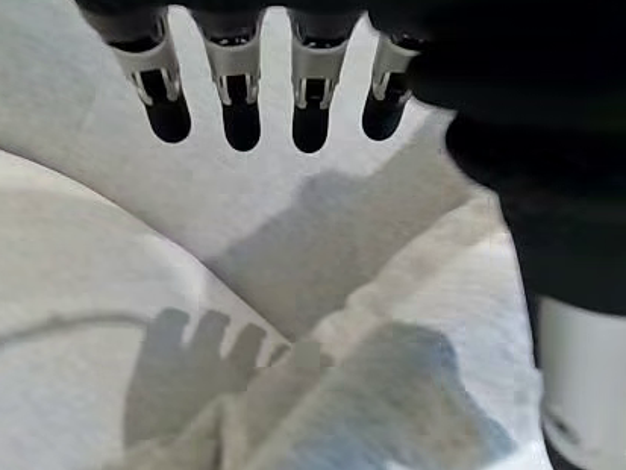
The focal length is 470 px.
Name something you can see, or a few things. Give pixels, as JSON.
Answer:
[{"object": "cloth", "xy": [340, 463]}]

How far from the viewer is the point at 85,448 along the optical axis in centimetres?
15.6

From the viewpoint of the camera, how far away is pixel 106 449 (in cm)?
16.0

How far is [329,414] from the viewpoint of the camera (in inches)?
4.29

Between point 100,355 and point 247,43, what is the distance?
5.12 inches

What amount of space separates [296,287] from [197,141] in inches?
4.16

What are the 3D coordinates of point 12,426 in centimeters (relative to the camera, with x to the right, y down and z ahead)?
(-9.5, 6.1, 14.7)

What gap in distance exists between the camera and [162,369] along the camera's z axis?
200 mm

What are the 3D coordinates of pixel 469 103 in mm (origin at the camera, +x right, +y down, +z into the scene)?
(18, -15, 56)

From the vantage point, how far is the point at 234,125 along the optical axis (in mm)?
186

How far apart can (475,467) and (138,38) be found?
0.420 feet

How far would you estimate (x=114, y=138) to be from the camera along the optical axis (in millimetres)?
257

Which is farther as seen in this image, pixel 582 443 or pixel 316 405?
pixel 316 405

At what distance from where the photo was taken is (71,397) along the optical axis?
16.5cm

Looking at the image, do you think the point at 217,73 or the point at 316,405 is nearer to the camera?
the point at 316,405

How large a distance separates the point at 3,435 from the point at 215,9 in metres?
0.14

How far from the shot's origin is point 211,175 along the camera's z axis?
0.27 metres

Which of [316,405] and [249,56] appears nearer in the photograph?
[316,405]
